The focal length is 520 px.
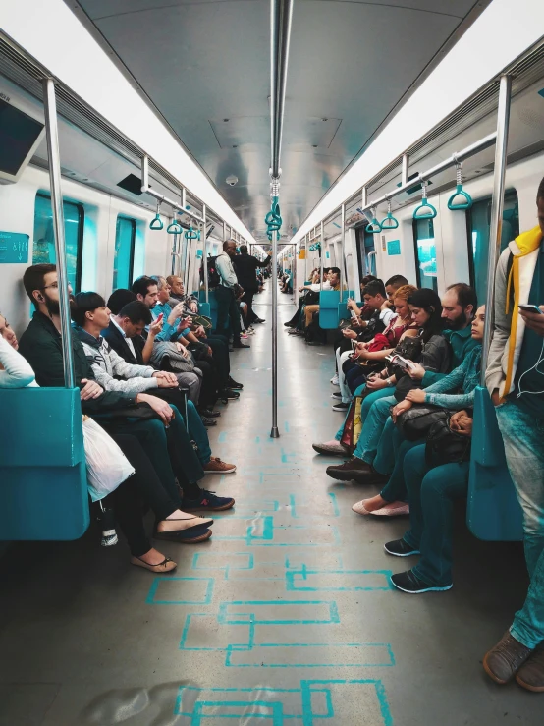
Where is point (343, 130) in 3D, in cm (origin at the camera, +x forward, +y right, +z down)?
(483, 66, -215)

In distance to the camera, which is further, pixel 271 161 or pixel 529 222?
pixel 271 161

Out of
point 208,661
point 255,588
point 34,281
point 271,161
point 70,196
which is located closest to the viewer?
point 208,661

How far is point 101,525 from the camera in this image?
8.55 ft

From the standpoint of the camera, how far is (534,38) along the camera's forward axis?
2.11 metres

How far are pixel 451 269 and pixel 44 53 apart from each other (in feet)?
14.1

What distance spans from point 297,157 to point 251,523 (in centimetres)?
448

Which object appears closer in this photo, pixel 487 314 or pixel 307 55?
pixel 487 314

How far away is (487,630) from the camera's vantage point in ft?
7.32

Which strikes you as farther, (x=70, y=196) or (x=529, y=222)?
(x=70, y=196)

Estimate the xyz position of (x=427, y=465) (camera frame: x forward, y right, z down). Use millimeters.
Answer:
(2639, 787, 516)

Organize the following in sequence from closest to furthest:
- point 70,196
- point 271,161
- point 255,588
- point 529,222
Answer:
point 255,588, point 529,222, point 70,196, point 271,161

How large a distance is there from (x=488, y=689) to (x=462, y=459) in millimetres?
935

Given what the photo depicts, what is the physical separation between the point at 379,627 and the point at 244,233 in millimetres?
18971

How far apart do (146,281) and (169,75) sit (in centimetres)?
190

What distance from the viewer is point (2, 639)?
2.16 meters

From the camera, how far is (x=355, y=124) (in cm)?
460

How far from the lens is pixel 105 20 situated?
2.67 m

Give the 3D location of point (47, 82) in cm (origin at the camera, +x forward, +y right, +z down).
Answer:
(215, -93, -116)

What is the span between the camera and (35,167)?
3688 millimetres

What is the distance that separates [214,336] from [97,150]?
10.3 feet

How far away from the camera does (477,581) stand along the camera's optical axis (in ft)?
8.45

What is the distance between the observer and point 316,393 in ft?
21.5
